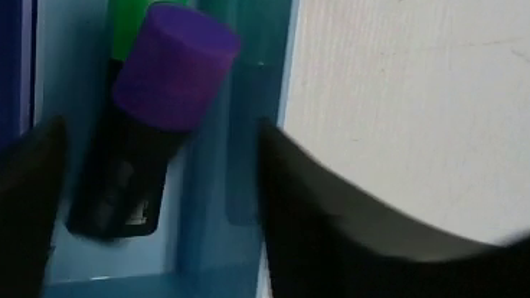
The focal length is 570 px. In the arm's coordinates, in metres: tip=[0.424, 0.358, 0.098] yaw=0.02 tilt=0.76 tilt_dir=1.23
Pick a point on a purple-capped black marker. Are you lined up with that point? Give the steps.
Purple-capped black marker: at (185, 51)
Going straight down, the gripper lands at: (141, 110)
Gap right in the image ≈ 0.009 m
Gap up in the image ≈ 0.020 m
Image right, in the arm's axes = (cos(yaw), sin(yaw)) = (cos(0.02), sin(0.02)) = (1.000, 0.020)
Image up, in the arm's axes = (-sin(yaw), cos(yaw)) = (-0.020, 1.000)
Move = gap right × image right + gap up × image up = 0.009 × (1.000, 0.020) + 0.020 × (-0.020, 1.000) = (0.009, 0.020) m
New position = tip + move = (0.424, 0.358) + (0.009, 0.020) = (0.433, 0.378) m
Distance to move = √(0.009² + 0.020²) = 0.022 m
Lined up (within 0.02 m)? 0.022 ≥ 0.02, so no
